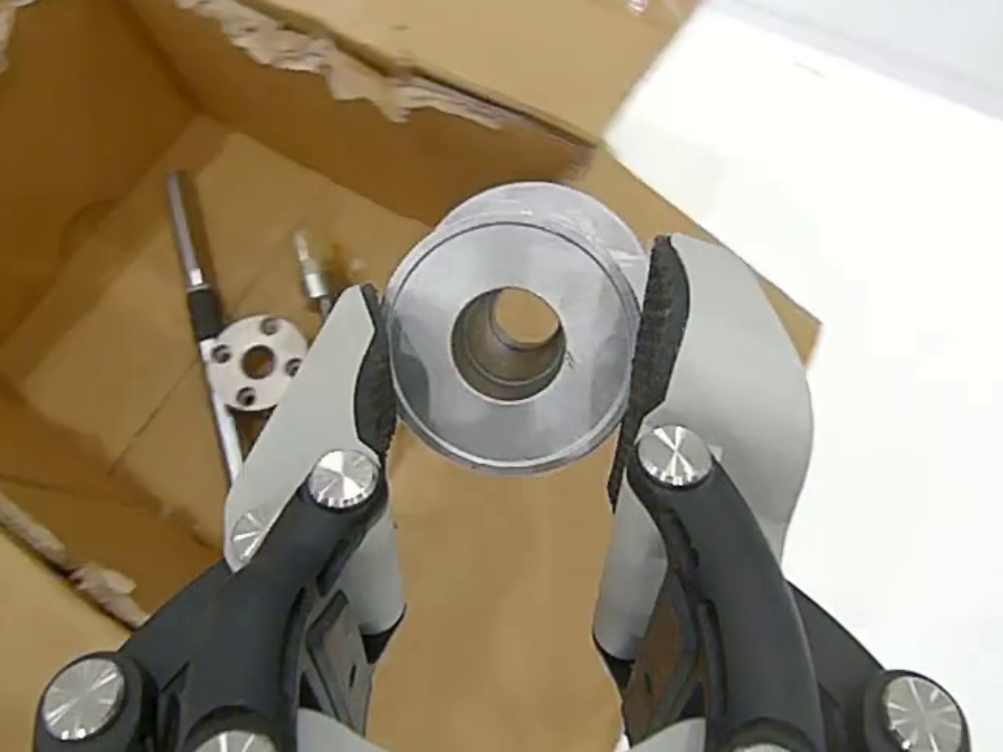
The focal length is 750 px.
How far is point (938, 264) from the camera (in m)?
0.427
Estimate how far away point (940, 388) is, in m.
0.402
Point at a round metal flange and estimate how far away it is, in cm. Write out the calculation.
Position in the image: (256, 354)
Edges: (226, 405), (279, 318)
Size in pixels = sqrt((279 - 226)^2 + (405 - 318)^2) = 102 px
True size ≈ 5.6 cm
Distance from the camera = focal length * true size / size in pixels = 750 * 5.6 / 102 = 41.2 cm
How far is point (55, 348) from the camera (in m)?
0.445
